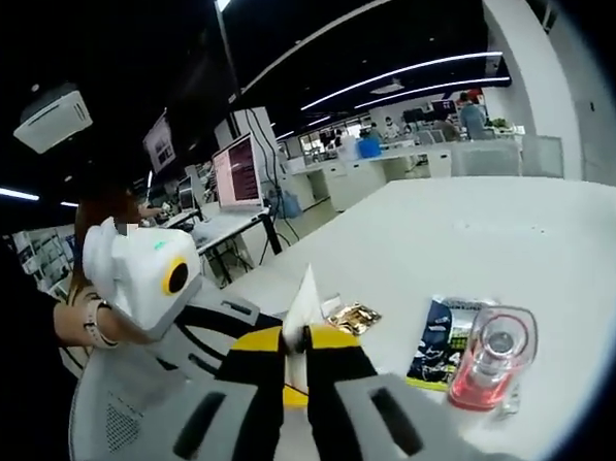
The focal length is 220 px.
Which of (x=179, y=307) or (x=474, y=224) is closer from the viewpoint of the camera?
(x=179, y=307)

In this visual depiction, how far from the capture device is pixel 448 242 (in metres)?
0.42

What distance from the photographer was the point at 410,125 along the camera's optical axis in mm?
4395

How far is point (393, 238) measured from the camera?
52.3cm

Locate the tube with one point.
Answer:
(302, 292)

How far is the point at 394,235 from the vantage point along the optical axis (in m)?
0.54

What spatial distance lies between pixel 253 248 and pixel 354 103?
496.3 centimetres

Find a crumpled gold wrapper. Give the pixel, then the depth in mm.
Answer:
(353,315), 326 mm

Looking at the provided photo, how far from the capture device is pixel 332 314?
344mm

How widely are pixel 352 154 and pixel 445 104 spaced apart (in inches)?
111.67

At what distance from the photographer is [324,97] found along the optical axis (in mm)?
4684

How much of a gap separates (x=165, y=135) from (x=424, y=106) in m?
5.51

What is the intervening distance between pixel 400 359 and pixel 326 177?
9.948ft

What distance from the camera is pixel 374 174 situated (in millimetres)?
2568

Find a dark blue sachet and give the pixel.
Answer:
(439,349)

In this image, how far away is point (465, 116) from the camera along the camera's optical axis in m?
2.59

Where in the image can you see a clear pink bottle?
[490,369]

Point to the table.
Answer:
[485, 240]

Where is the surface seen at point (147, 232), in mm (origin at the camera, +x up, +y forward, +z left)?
(-1, 116, 107)

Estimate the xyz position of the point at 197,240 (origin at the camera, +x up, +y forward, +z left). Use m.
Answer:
(-0.030, 0.568, 0.316)

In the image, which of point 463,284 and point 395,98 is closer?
point 463,284
